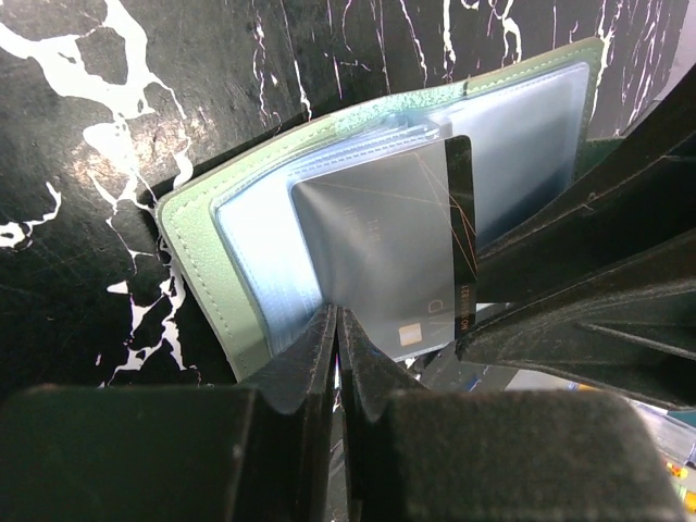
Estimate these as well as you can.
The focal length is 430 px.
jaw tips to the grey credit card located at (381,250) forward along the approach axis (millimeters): 11
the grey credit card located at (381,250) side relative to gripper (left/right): right
